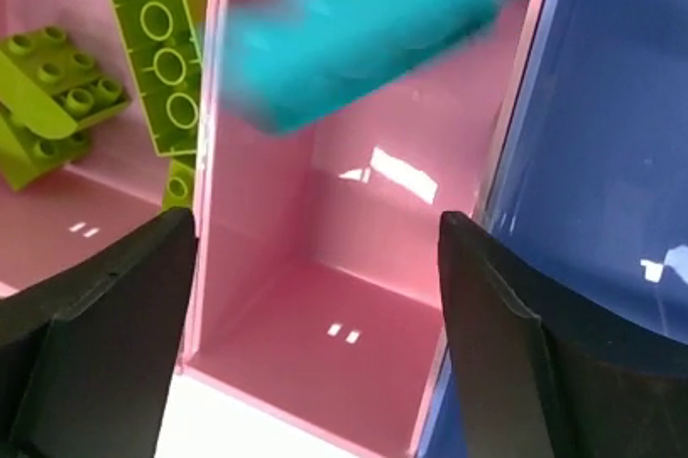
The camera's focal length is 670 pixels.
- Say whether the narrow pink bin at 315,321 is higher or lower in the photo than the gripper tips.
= lower
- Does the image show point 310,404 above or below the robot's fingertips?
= below
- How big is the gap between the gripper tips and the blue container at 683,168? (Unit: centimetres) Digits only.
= 11.7
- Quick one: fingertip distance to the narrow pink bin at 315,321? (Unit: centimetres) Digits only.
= 9.0
